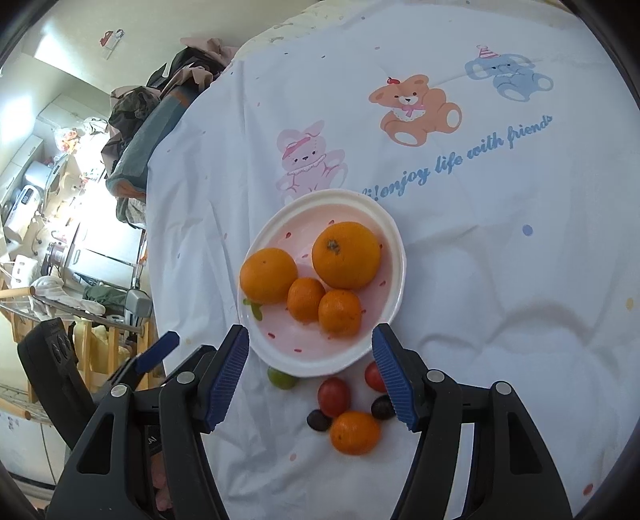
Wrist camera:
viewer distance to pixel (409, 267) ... 0.208 meters.
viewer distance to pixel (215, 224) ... 0.387 meters.
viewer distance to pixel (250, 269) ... 0.256 meters.
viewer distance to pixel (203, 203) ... 0.427 meters.
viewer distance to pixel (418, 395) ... 0.067 meters.
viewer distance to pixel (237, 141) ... 0.429 meters.
